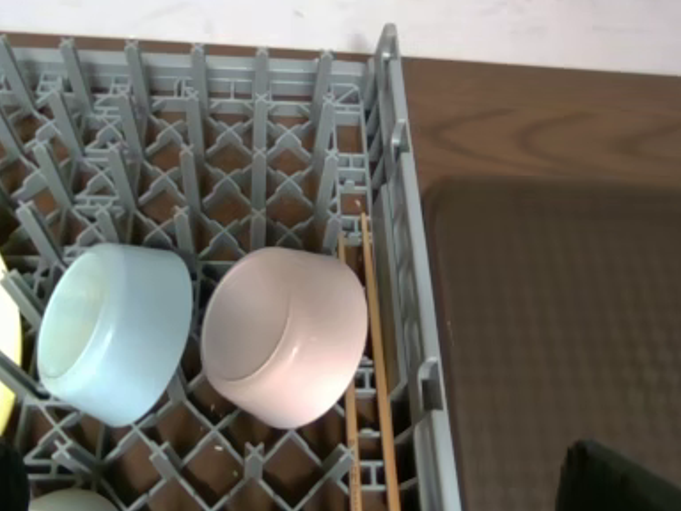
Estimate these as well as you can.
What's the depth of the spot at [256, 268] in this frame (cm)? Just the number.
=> 36.0
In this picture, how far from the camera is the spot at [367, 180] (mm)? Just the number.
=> 506
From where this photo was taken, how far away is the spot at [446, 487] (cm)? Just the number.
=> 31.9
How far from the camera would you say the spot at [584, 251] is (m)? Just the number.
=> 0.530
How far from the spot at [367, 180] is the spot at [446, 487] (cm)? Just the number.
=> 27.0
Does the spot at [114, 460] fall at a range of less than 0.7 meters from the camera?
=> yes
